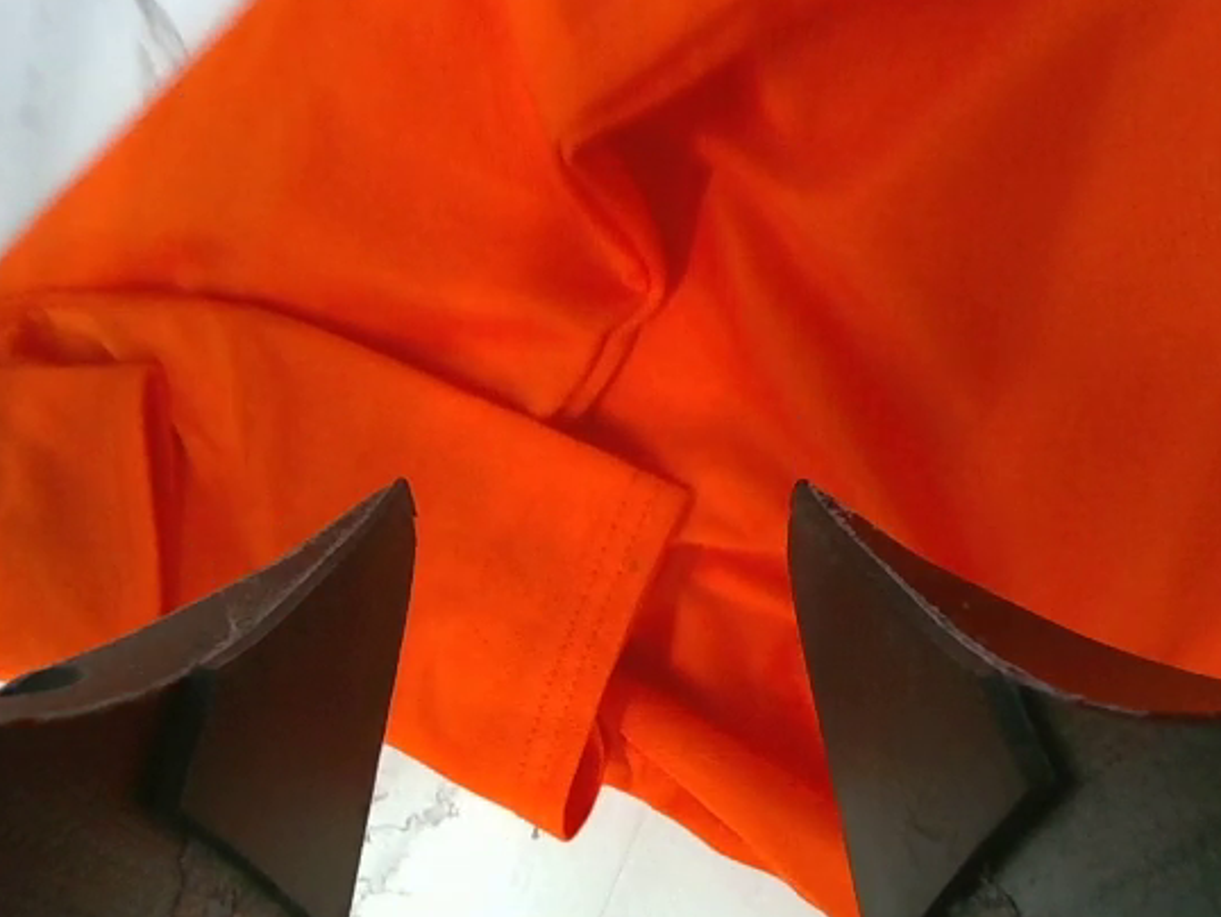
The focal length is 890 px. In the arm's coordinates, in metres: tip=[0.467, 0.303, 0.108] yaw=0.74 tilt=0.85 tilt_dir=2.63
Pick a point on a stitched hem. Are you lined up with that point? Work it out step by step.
Stitched hem: pixel (611, 600)
Where the gripper would land, going straight down: (711, 446)
Offset right in the picture: about -0.022 m
Offset up in the picture: about -0.038 m
Picture right, in the arm's axes = (cos(yaw), sin(yaw)) = (cos(0.74), sin(0.74)) = (0.738, 0.674)
Picture up, in the arm's axes = (-sin(yaw), cos(yaw)) = (-0.674, 0.738)
Move = offset right * picture right + offset up * picture up = -0.022 * (0.738, 0.674) + (-0.038) * (-0.674, 0.738) = (0.009, -0.043) m
Goal = tip + move = (0.467, 0.303) + (0.009, -0.043) = (0.476, 0.260) m
Length of the move = sqrt(0.009^2 + (-0.043)^2) = 0.044 m
Lined up (within 0.02 m)? 0.044 >= 0.02, so no
